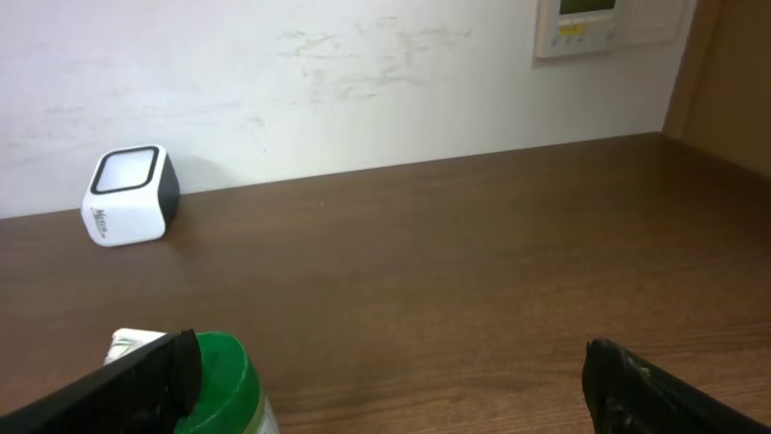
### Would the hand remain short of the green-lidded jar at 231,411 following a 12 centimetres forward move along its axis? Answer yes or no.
No.

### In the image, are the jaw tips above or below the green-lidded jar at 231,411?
Above.

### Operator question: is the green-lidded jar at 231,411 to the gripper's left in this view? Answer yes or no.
Yes.

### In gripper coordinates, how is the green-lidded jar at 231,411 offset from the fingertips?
Left: 7.3 centimetres, then down: 9.4 centimetres, then forward: 6.0 centimetres.

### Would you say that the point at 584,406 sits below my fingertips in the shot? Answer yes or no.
Yes.

